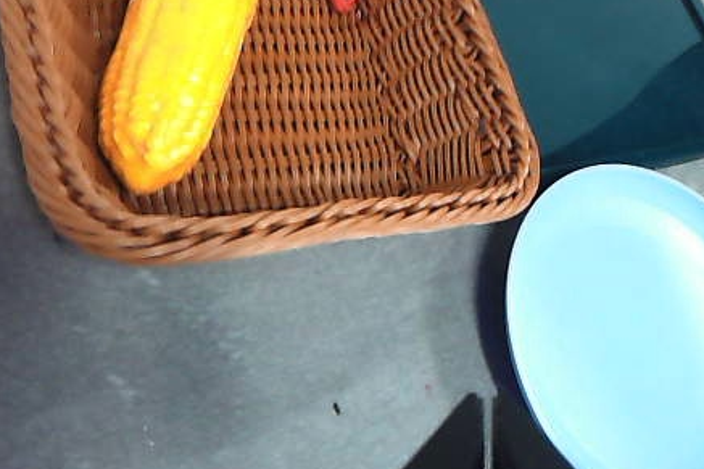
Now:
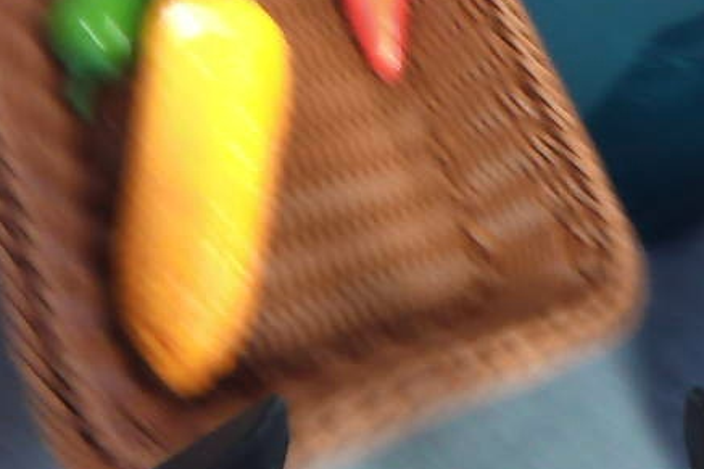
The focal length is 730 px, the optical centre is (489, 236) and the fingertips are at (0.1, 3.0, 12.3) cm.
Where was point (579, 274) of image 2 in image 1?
[489, 173]
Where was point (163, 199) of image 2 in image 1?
[148, 39]
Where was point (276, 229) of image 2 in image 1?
[238, 112]
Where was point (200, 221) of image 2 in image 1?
[175, 58]
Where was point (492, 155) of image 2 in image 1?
[425, 78]
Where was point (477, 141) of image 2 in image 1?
[414, 67]
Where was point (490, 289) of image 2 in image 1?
[413, 188]
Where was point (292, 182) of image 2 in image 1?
[257, 79]
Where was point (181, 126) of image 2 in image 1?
out of view
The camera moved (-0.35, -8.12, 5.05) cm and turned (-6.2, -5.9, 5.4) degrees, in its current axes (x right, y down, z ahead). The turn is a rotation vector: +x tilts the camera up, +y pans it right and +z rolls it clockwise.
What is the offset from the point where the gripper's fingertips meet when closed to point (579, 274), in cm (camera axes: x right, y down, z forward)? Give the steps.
Same point in image 1: (489, 173)
Lens distortion: small
With the camera's turn undone = (489, 173) rotated by (6.2, 5.9, -5.4) degrees = (555, 89)
Shift in y = 89 - 274 = -185 px
Pixels from centre = 89 - 236 = -147 px
Depth = (focal length * move down - pixels from centre * move ahead) / shift = (730 * (-8.12) - (-147) * 5.05) / (-185) = (-5927.6 - (-742.35)) / (-185) = -5185.25 / (-185) = 28.0 cm
Right of the camera = (x - centre x) * depth / focal length = (579 - 489) * 28.0 / 730 = 3.5 cm
Down from the camera = (y - centre y) * depth / focal length = (274 - 236) * 28.0 / 730 = 1.5 cm
From the fingertips = (right, down, depth) - fingertips = (3.5, 1.5, 28.0) - (0.1, 3.0, 12.3) = (3.4, -1.5, 15.7) cm
Between the fingers? no
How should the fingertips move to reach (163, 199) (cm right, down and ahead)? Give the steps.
Same point in image 1: (148, 39)
Lens distortion: small
With the camera's turn undone = (148, 39) rotated by (6.2, 5.9, -5.4) degrees = (206, -8)
Shift in y = -8 - 199 = -207 px
Pixels from centre = -8 - 236 = -244 px
Depth = (focal length * move down - pixels from centre * move ahead) / shift = (730 * (-8.12) - (-244) * 5.05) / (-207) = (-5927.6 - (-1232.2)) / (-207) = -4695.4 / (-207) = 22.7 cm
Right of the camera = (x - centre x) * depth / focal length = (163 - 489) * 22.7 / 730 = -10.1 cm
Down from the camera = (y - centre y) * depth / focal length = (199 - 236) * 22.7 / 730 = -1.2 cm
From the fingertips = (right, down, depth) - fingertips = (-10.1, -1.2, 22.7) - (0.1, 3.0, 12.3) = (-10.2, -4.2, 10.4) cm
Between the fingers? no
